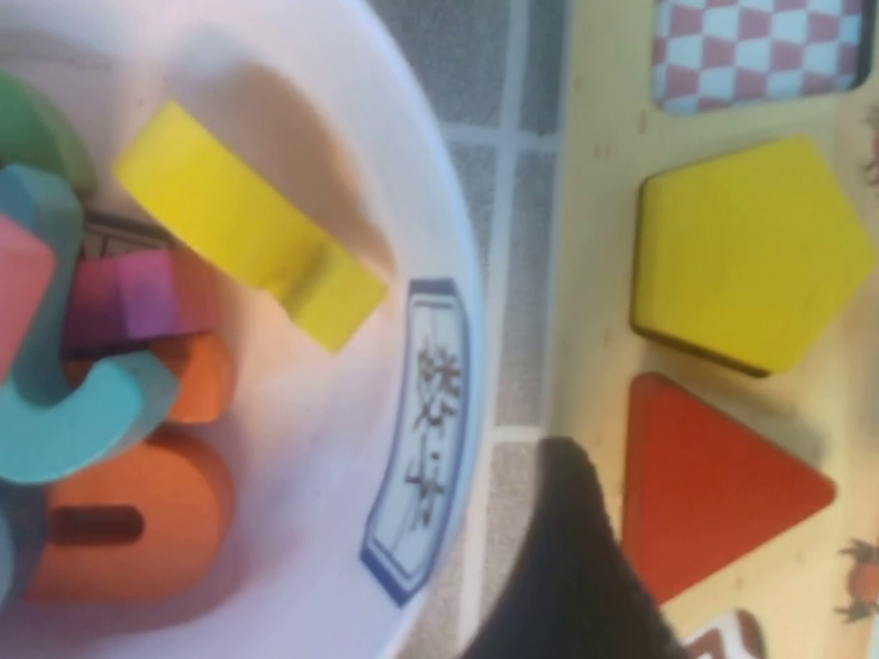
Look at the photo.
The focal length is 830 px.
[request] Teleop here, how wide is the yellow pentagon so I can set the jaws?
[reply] 3.6cm
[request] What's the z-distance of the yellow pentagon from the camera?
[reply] 12.8cm
